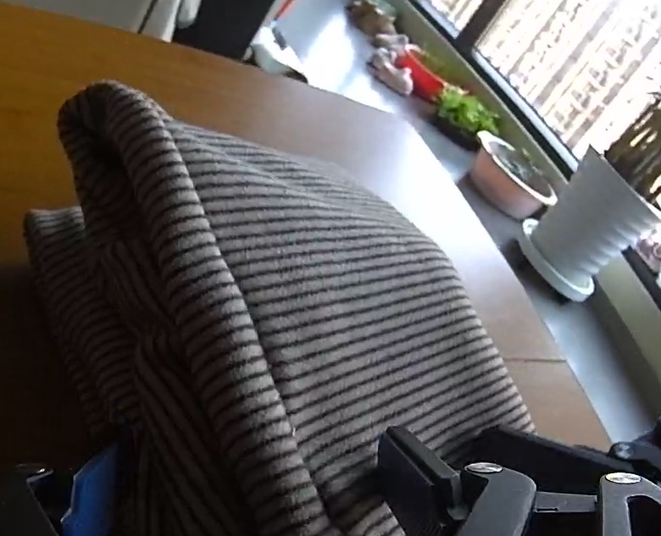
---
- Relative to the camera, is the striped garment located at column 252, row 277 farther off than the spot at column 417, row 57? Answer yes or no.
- no
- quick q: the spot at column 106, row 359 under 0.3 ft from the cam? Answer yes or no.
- no
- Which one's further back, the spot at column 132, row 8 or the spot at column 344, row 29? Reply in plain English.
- Farther: the spot at column 344, row 29
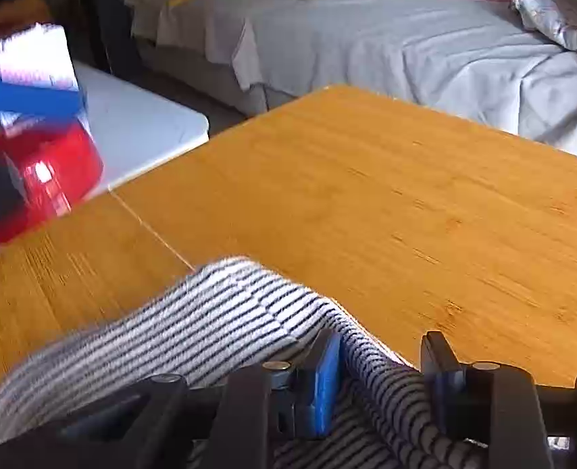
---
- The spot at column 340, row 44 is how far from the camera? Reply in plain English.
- Somewhere near 3.5 ft.
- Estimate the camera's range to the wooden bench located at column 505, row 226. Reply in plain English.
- Somewhere near 0.9 ft.
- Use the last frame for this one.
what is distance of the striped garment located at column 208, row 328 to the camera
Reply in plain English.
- I'd say 0.5 ft.
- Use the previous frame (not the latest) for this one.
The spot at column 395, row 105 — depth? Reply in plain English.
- Somewhere near 7.7 ft.
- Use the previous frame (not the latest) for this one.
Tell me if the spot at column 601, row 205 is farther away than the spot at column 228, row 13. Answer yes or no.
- yes
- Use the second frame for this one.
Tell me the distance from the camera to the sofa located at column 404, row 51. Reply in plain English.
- 3.0 ft or so.
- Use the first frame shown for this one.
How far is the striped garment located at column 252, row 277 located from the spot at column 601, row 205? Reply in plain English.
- They're about 5.8 ft apart.
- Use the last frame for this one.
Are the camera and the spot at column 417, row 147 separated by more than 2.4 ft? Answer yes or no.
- no
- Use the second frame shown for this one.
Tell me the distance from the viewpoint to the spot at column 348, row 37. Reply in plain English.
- 3.4 ft, roughly.
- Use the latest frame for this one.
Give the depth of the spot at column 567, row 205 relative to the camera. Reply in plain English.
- The depth is 1.0 ft.
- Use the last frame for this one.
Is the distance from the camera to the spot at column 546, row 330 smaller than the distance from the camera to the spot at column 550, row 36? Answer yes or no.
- yes
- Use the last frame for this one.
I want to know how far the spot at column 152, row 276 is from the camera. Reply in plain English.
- Its depth is about 1.0 ft.
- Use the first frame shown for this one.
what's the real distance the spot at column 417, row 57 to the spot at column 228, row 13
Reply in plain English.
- Best guess: 5.2 ft.
